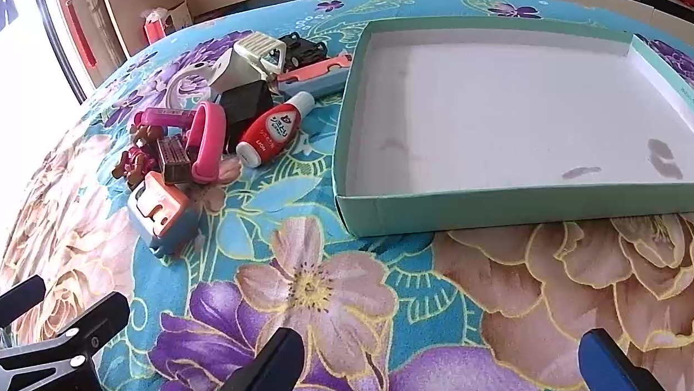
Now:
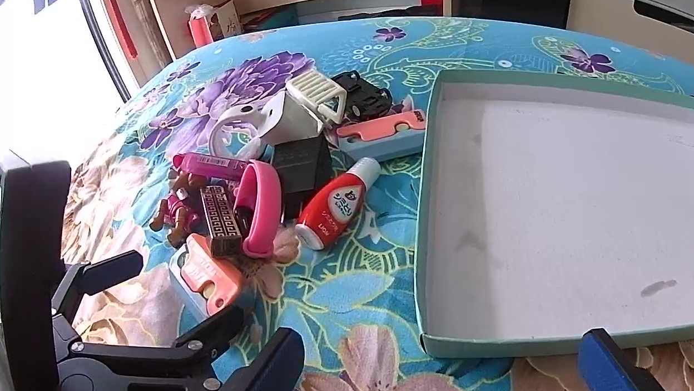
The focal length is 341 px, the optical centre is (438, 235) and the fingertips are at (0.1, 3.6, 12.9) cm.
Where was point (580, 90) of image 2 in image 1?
[503, 29]
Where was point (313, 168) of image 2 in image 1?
[255, 103]
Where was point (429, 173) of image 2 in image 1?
[354, 90]
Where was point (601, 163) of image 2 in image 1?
[521, 82]
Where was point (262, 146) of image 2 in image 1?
[212, 97]
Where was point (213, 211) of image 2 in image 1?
[167, 153]
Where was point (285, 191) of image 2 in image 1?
[230, 121]
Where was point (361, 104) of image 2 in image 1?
[299, 57]
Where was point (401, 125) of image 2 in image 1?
[334, 66]
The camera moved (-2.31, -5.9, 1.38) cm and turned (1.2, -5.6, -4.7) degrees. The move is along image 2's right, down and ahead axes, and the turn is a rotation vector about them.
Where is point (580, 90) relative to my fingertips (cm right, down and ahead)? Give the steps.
In image 1: (503, 29)
Lens distortion: too large to triangulate
Estimated depth ≈ 27.4 cm
Right of the camera ≈ 13.0 cm
Down from the camera ≈ -13.3 cm
From the fingertips = (right, down, depth) − fingertips = (13.0, -13.3, 27.4) − (0.1, 3.6, 12.9) = (12.9, -16.9, 14.5) cm
Between the fingers? no
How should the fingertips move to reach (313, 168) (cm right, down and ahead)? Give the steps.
In image 1: (255, 103)
Lens distortion: too large to triangulate
Estimated depth ≈ 21.3 cm
Right of the camera ≈ -8.3 cm
Down from the camera ≈ -4.4 cm
From the fingertips = (right, down, depth) − fingertips = (-8.3, -4.4, 21.3) − (0.1, 3.6, 12.9) = (-8.4, -8.0, 8.4) cm
Between the fingers? no
